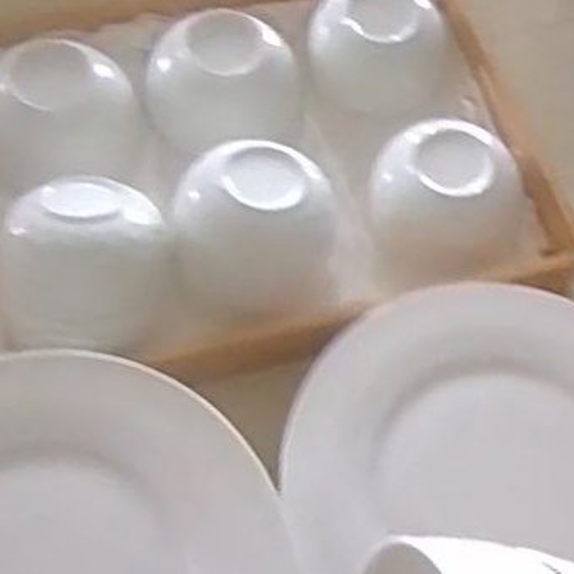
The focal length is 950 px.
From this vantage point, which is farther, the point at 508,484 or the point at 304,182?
the point at 304,182

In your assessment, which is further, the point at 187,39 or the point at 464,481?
the point at 187,39

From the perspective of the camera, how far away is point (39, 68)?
650mm

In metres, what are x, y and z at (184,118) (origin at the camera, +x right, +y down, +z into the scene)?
(-0.074, -0.121, 0.679)

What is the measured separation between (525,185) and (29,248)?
0.344 meters

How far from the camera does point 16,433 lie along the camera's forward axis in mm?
498

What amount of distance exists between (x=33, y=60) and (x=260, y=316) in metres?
0.246

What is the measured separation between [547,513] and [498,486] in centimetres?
3.0

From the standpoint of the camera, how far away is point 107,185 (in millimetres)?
601

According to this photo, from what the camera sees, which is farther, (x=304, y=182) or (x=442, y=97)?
(x=442, y=97)

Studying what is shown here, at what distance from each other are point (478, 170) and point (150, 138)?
0.239 m

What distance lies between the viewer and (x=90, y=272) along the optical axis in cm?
56.5

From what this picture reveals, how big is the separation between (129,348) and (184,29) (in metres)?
0.248

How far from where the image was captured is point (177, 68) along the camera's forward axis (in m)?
0.671

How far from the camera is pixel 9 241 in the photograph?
23.29 inches

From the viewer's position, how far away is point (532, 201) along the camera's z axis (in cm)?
67.6

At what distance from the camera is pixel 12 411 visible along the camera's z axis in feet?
1.646

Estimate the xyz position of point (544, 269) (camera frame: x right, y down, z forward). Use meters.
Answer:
(0.176, -0.012, 0.654)

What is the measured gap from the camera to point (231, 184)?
58.4 centimetres

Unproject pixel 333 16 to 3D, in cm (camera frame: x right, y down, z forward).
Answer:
(3.5, -20.6, 71.6)

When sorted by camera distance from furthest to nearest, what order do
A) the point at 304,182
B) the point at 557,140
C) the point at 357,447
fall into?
the point at 557,140, the point at 304,182, the point at 357,447

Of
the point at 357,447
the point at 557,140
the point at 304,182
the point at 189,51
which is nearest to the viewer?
the point at 357,447

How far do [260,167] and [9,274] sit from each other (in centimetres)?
16.8
